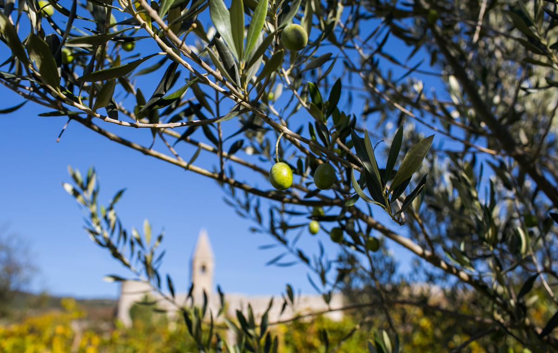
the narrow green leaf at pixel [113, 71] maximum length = 6 cm.
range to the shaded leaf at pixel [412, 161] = 37 cm.
